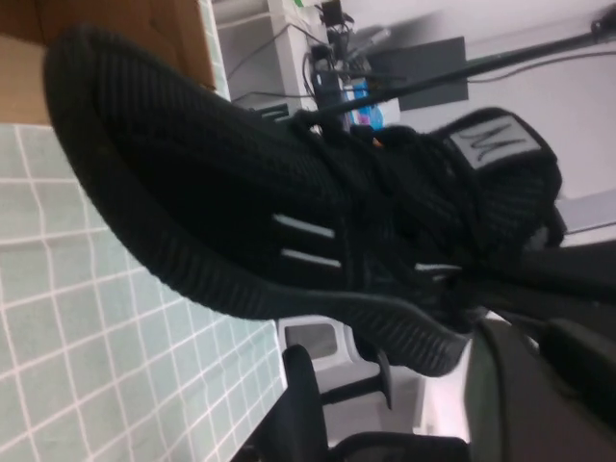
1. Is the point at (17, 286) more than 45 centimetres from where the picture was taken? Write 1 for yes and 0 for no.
0
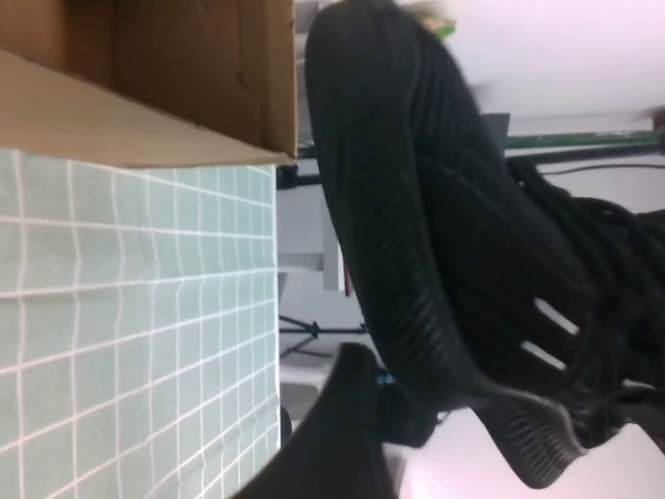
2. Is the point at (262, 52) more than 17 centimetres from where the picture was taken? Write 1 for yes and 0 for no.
1
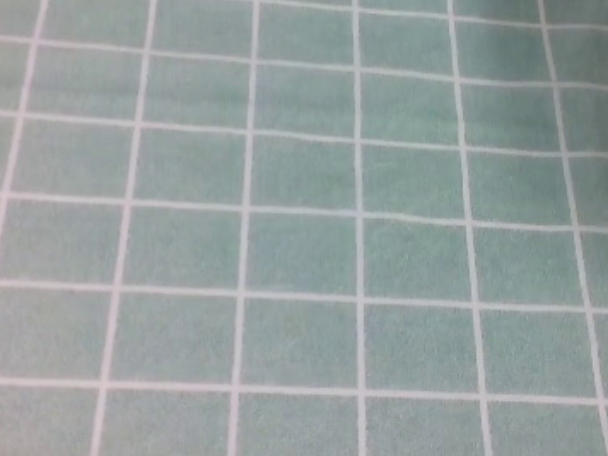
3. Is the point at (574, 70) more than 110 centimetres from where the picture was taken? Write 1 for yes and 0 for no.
0
